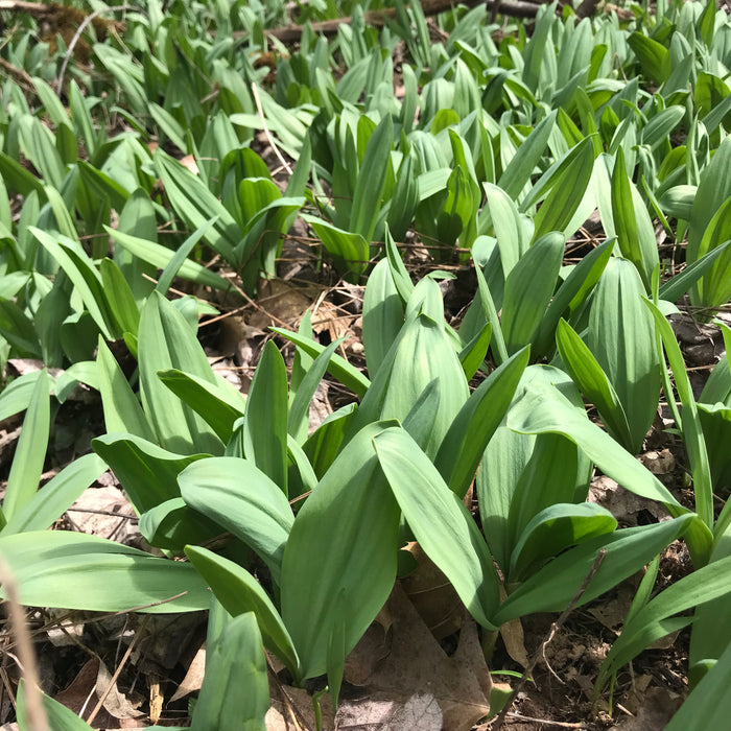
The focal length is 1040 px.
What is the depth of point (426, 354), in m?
0.676
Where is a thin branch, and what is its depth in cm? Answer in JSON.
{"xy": [267, 130], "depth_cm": 122.9}
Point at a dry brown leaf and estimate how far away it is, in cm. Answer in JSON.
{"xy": [432, 595], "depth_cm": 67.6}
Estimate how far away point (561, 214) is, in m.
0.890
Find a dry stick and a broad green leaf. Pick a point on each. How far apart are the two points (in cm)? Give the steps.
Dry stick: at (116, 673), depth ≈ 65.7 cm
Broad green leaf: at (339, 556), depth ≈ 59.8 cm
Difference across the image ≈ 16.5 cm
Depth difference = 65.7 - 59.8 = 5.9 cm
Straight-line distance = sqrt(difference across the image^2 + depth difference^2) = sqrt(16.5^2 + 5.9^2) = 17.5 cm
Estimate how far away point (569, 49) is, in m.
1.356
